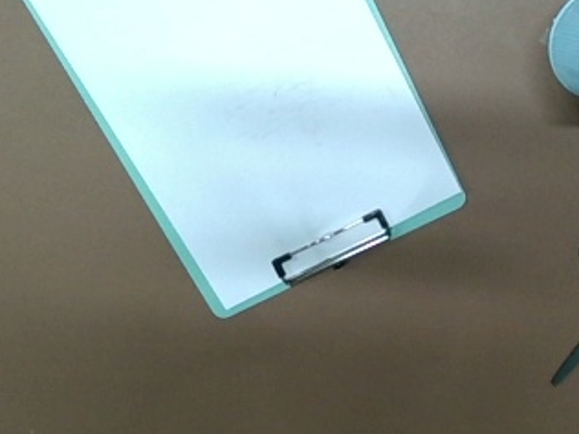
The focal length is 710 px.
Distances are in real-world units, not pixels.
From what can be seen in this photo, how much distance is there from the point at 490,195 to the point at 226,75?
21.7 cm

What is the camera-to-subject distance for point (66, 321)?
599 mm

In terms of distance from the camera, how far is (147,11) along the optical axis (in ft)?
1.704

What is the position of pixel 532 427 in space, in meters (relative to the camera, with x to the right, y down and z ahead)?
(0.207, 0.180, 0.584)

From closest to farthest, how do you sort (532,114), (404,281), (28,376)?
(532,114)
(404,281)
(28,376)

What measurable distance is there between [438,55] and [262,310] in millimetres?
242

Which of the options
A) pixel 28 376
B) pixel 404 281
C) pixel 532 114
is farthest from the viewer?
pixel 28 376

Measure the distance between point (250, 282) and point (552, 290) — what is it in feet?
0.792

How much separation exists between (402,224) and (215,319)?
0.562 feet

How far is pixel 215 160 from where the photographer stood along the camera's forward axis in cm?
54.5

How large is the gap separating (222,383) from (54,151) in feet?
0.754

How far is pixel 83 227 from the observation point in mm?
573

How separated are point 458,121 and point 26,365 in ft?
1.337

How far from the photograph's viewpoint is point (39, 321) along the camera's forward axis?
23.66 inches

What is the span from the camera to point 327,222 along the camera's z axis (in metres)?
0.549

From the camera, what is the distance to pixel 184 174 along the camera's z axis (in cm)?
55.1

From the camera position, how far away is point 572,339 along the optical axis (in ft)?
1.830

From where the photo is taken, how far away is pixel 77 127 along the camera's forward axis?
21.68 inches

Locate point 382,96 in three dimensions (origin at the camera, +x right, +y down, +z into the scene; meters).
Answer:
(0.068, -0.088, 0.518)

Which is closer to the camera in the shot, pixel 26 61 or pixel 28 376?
pixel 26 61

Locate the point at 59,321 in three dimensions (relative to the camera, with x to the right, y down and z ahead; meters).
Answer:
(-0.187, 0.086, 0.599)

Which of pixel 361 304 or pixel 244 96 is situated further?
pixel 361 304

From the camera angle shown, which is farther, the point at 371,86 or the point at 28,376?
the point at 28,376
